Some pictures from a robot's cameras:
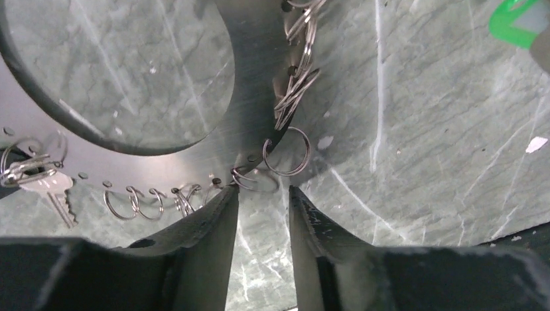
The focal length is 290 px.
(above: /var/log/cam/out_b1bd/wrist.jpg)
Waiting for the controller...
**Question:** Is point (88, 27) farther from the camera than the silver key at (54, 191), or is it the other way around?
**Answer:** The silver key at (54, 191)

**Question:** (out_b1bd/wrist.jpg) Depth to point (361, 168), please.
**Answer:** Approximately 14.9 cm

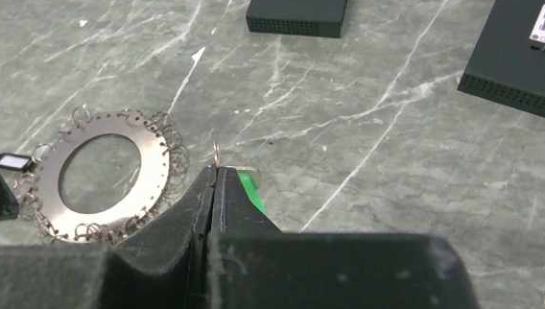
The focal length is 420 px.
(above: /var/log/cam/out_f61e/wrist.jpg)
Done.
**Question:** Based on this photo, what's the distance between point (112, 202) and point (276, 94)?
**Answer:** Approximately 18.7 cm

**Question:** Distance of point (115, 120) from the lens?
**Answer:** Approximately 42.1 cm

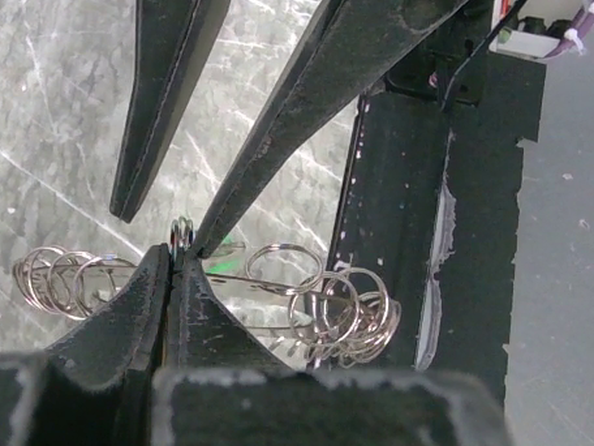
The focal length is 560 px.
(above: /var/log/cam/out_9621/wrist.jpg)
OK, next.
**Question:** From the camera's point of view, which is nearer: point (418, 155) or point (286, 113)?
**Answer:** Point (286, 113)

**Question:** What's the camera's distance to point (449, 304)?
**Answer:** Approximately 38.7 cm

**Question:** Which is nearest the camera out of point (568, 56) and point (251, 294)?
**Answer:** Point (251, 294)

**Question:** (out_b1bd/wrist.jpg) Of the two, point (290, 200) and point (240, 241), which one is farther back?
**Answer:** Point (240, 241)

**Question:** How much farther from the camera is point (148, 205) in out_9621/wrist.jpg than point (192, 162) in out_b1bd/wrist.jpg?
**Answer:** 24.5 cm

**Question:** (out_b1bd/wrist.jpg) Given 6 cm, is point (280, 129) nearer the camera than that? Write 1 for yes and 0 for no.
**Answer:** 0

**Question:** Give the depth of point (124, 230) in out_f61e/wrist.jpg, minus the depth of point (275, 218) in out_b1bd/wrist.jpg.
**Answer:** 19.2 cm

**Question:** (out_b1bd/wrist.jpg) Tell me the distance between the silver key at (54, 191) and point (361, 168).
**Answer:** Approximately 16.5 cm

